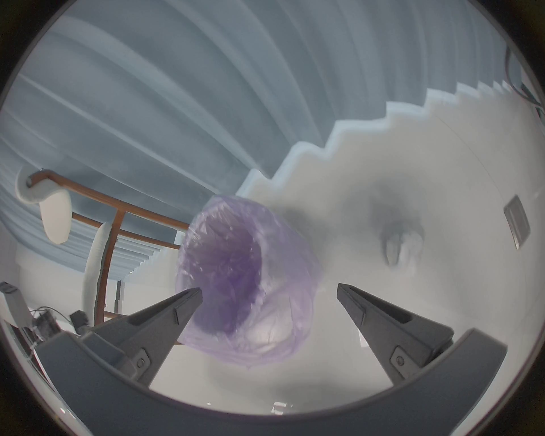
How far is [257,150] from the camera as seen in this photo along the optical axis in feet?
1.35

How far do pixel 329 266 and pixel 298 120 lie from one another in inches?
16.30

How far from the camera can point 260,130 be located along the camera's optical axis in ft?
1.27

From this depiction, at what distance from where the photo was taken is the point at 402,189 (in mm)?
290

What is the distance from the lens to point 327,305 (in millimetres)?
309

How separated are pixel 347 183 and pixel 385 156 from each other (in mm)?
144

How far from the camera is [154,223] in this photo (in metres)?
0.67

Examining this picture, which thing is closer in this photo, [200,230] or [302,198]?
[200,230]

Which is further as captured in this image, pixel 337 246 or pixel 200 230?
pixel 337 246

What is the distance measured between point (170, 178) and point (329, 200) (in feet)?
1.90

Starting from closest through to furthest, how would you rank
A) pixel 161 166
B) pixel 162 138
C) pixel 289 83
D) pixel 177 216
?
pixel 289 83, pixel 162 138, pixel 161 166, pixel 177 216

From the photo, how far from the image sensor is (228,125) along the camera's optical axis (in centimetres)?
32.1

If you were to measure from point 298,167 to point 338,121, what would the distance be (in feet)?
0.73

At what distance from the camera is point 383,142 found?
34.7cm

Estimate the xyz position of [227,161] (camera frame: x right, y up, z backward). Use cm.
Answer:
(-16.3, 20.8, -50.9)

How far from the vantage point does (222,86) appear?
0.867 ft

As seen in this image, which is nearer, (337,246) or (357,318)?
(357,318)

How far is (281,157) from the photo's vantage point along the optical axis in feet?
1.61

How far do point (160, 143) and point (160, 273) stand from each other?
2.955ft

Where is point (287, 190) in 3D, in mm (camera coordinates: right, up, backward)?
(55, 98, -498)

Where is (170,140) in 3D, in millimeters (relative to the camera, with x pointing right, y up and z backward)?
(-302, 232, -350)

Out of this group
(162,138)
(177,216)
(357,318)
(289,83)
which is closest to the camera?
(357,318)

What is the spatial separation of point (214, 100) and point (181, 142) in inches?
7.18
